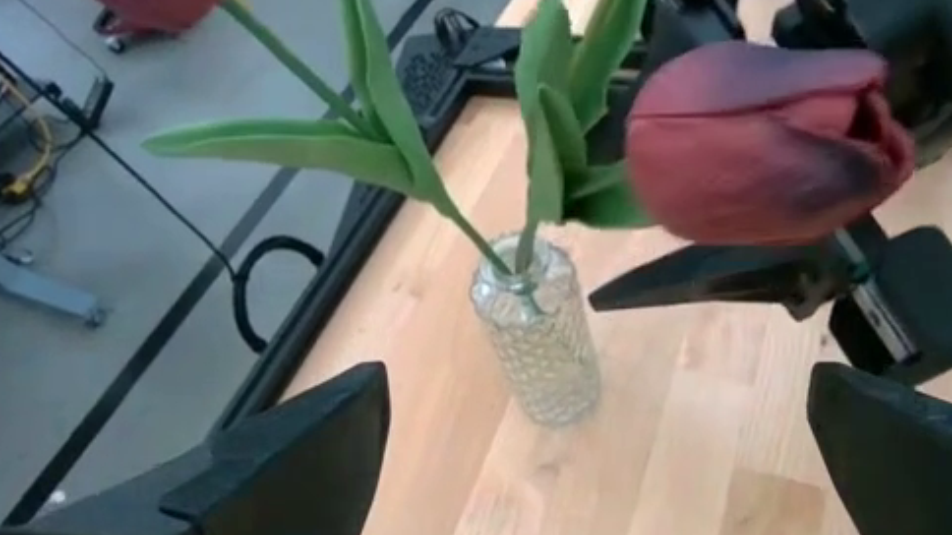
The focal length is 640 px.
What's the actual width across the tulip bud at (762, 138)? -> Roughly 3.1 cm.
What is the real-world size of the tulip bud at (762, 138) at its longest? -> Roughly 4.3 cm.
